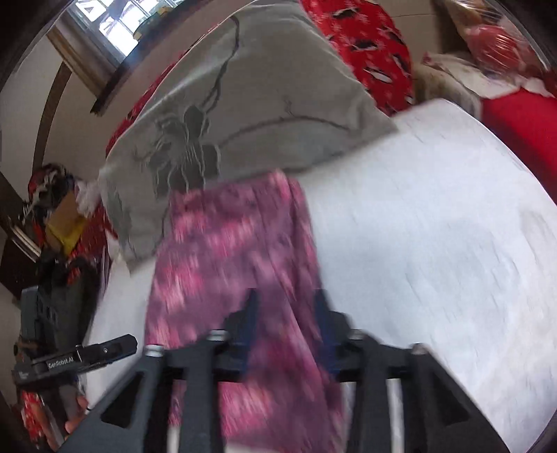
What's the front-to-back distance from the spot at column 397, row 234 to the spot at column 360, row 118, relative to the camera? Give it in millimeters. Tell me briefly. Around 76 mm deeper.
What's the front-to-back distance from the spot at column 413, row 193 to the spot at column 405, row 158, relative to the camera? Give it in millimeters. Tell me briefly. Around 31 mm deeper.
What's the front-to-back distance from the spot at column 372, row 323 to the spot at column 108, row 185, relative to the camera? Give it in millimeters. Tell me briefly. Around 235 mm deeper.
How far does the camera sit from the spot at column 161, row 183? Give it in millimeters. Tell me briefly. About 335 mm.
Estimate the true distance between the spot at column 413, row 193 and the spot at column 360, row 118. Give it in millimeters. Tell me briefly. Approximately 138 mm.
